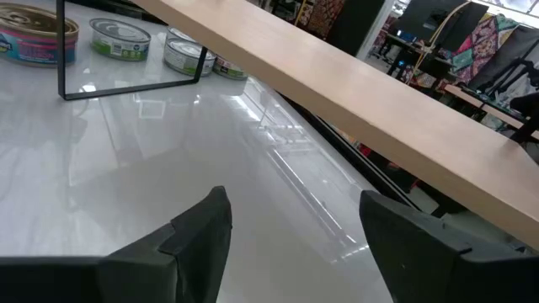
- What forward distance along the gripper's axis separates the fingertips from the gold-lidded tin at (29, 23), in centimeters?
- Around 26.4 centimeters forward.
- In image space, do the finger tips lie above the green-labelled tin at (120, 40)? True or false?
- False.
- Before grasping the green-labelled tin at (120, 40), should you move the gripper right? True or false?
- False
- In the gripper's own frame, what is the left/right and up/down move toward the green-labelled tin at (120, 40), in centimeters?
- The alignment correction needed for the green-labelled tin at (120, 40) in the end effector's frame is 24.1 centimeters left and 7.1 centimeters up.
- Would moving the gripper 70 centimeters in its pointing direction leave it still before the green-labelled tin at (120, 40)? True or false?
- False
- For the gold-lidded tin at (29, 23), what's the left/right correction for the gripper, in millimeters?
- 305 millimeters left to line up with the gold-lidded tin at (29, 23).
